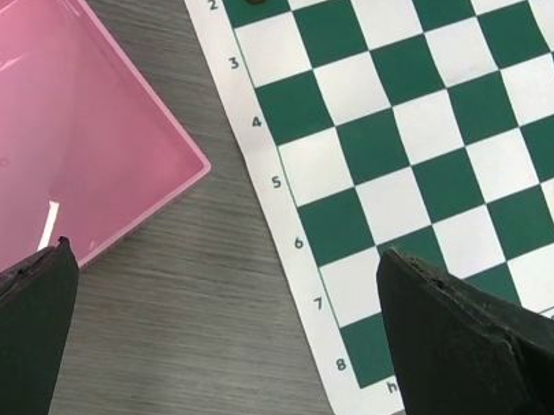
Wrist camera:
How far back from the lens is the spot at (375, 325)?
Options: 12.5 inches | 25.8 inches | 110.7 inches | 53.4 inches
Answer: 12.5 inches
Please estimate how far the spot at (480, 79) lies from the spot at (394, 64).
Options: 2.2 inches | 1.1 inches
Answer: 2.2 inches
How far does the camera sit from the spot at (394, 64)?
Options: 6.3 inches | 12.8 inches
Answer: 12.8 inches
